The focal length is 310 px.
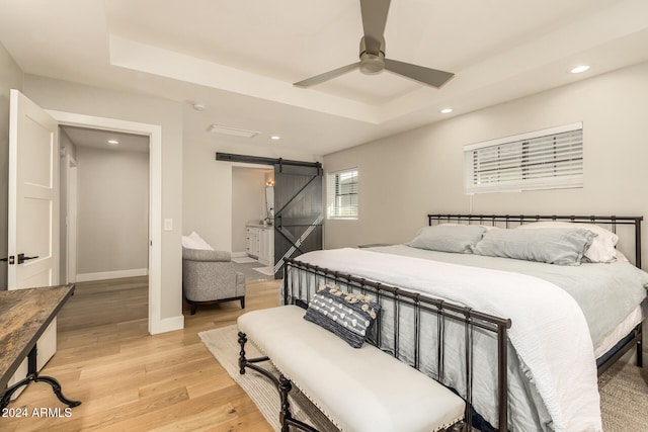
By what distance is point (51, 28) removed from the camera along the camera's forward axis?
2160 millimetres

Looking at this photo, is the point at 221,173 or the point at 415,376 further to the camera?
the point at 221,173

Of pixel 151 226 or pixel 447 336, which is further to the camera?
pixel 151 226

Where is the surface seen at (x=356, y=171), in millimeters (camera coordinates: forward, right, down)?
(5734, 603, -816)

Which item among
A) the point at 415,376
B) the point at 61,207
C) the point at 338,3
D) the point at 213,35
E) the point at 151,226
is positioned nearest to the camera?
the point at 415,376

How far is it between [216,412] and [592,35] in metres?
3.80

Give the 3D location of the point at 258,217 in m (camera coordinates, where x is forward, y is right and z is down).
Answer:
(9.03, -1.88, 0.03)

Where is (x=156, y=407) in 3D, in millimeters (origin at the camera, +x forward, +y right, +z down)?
(2072, -1110, 1267)

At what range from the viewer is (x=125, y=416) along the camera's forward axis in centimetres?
198

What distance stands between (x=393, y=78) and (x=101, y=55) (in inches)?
107

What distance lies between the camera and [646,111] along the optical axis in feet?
8.30

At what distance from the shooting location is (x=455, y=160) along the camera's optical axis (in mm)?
3975

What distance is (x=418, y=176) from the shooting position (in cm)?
444

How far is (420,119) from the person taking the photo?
410cm

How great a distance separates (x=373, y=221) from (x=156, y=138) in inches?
132

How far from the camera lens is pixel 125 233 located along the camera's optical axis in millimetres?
6062

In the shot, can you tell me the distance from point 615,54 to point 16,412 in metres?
4.98

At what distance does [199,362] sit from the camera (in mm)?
2686

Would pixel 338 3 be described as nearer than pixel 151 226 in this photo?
Yes

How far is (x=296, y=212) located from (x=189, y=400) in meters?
4.29

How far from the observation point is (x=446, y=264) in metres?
2.30

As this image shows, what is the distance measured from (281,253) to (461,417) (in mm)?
4856

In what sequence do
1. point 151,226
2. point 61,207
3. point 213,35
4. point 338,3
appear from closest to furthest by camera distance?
point 338,3 → point 213,35 → point 151,226 → point 61,207
